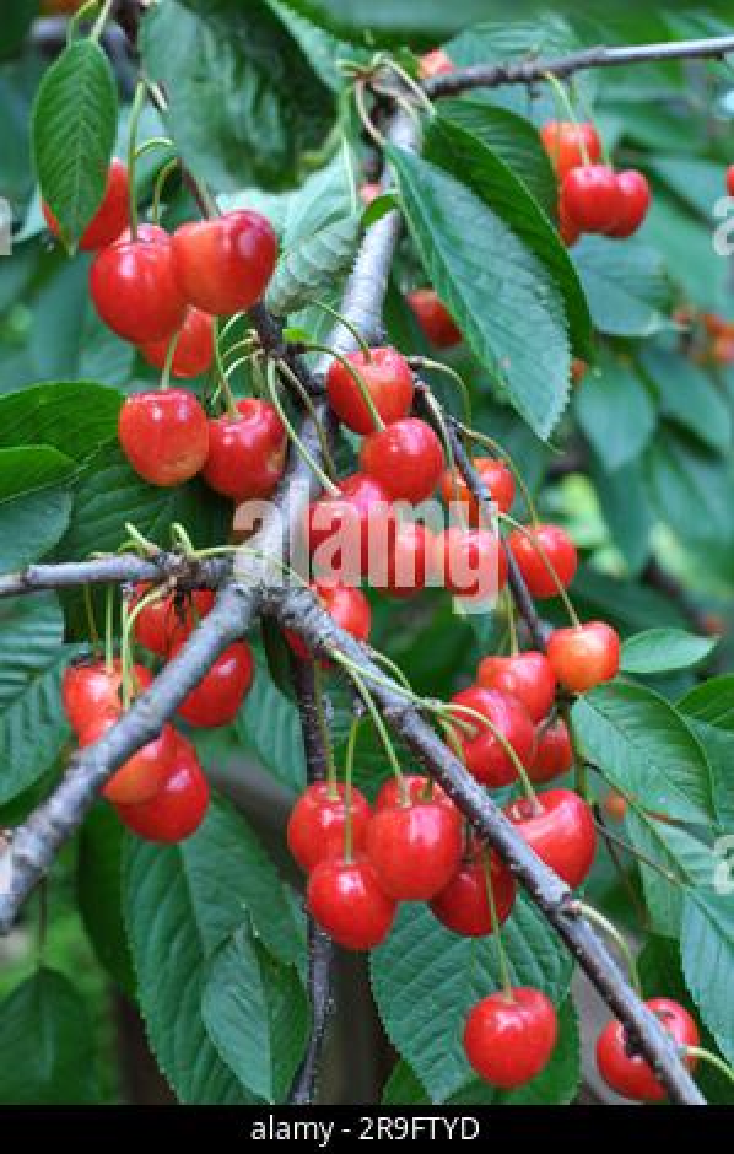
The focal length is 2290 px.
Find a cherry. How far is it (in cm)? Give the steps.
Pixel: (138, 286)
Edge pixels: (128, 234), (148, 342)
Span in the image = sqrt((148 - 128)^2 + (342 - 234)^2) = 110 px
True span: about 2.1 cm
Distance from the camera = focal length * true span / span in the image = 2290 * 2.1 / 110 = 43.7 cm
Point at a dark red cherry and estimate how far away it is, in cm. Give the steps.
Pixel: (224, 261)
Edge pixels: (187, 298), (268, 222)
Span in the image = sqrt((268 - 187)^2 + (298 - 222)^2) = 111 px
True span: about 2.0 cm
Distance from the camera = focal length * true span / span in the image = 2290 * 2.0 / 111 = 41.3 cm
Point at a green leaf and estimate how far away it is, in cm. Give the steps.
Pixel: (489, 288)
Edge pixels: (401, 151), (560, 413)
Span in the image = sqrt((560 - 401)^2 + (413 - 151)^2) = 306 px
True span: about 6.6 cm
Distance from the camera = focal length * true span / span in the image = 2290 * 6.6 / 306 = 49.4 cm
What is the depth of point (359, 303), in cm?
50.6
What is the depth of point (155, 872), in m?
0.565
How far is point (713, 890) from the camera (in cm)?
48.5
